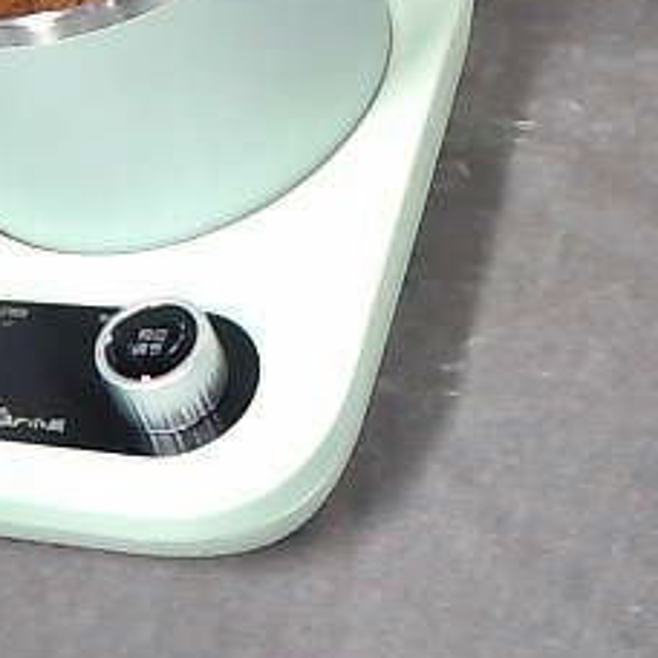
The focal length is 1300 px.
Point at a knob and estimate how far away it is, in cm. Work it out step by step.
Location: (163, 365)
Opposite edges: (133, 306), (192, 424)
Size in pixels = √((192 − 133)² + (424 − 306)²) = 132 px
Real size ≈ 3.7 cm
Distance from the camera = focal length × real size ÷ size in pixels = 1300 × 3.7 ÷ 132 = 36.4 cm
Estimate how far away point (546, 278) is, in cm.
41.6
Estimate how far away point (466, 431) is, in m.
0.39
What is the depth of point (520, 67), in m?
0.47
